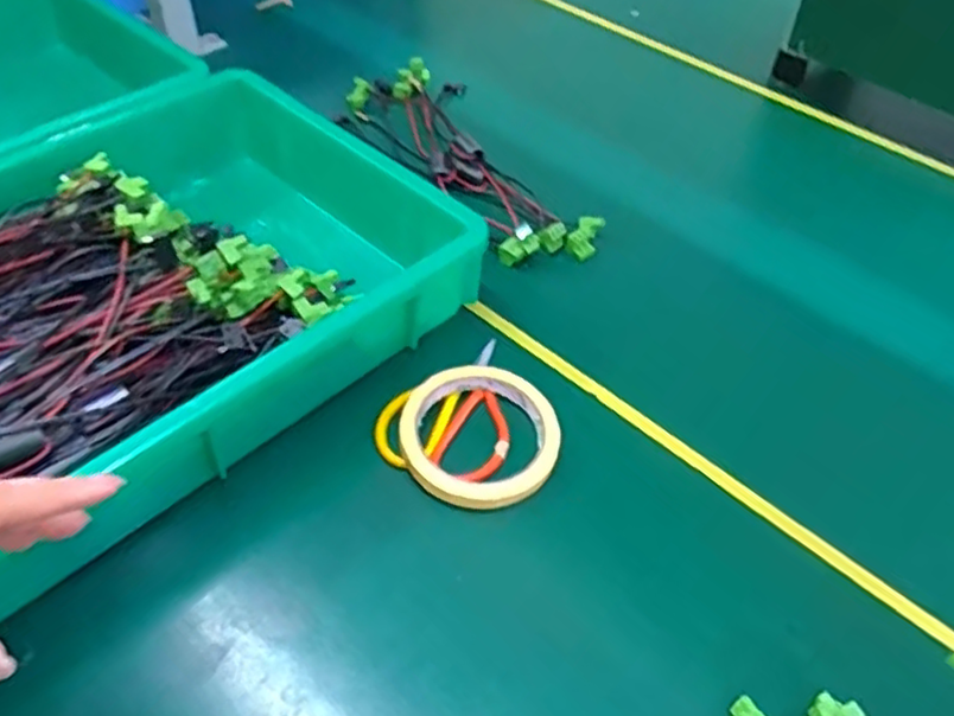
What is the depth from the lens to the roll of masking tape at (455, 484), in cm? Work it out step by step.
Edges: (397, 437), (561, 437)
Real size across the view ≈ 9.9 cm
Size in pixels = 561 − 397 = 164 px
Focal length ≈ 790 px
Distance = focal length × real size / size in pixels = 790 × 9.9 / 164 = 47.7 cm
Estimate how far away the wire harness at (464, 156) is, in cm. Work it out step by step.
Edges: (359, 76), (578, 260)
Real size across the view ≈ 24.7 cm
Size in pixels = √((578 − 359)² + (260 − 76)²) = 286 px
Distance = focal length × real size / size in pixels = 790 × 24.7 / 286 = 68.2 cm
